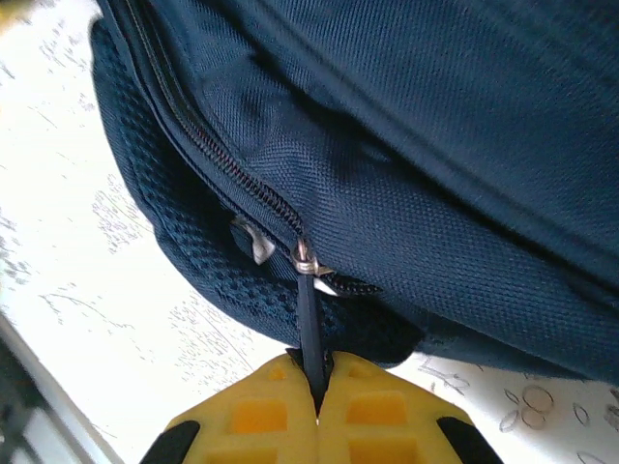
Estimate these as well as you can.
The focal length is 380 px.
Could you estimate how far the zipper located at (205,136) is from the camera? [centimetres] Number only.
10.3

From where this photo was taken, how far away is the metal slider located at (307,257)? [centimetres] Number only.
8.7

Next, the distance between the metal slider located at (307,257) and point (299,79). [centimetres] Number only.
4.5

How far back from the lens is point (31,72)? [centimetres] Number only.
27.7

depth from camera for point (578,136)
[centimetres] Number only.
7.3

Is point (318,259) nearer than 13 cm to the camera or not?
yes

